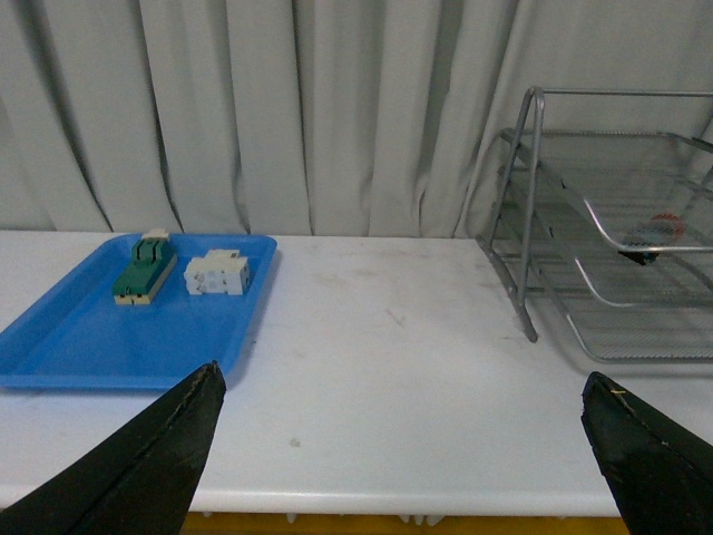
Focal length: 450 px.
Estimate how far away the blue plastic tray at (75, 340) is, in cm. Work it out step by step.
Real size ≈ 26.1 cm
Edges: (26, 311), (253, 311)
Apparent size = 253 − 26 = 227 px
Depth = focal length × real size ÷ apparent size = 450 × 26.1 ÷ 227 = 51.7 cm
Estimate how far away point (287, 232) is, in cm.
74.8
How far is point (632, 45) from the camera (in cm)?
58.0
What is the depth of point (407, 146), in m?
0.650
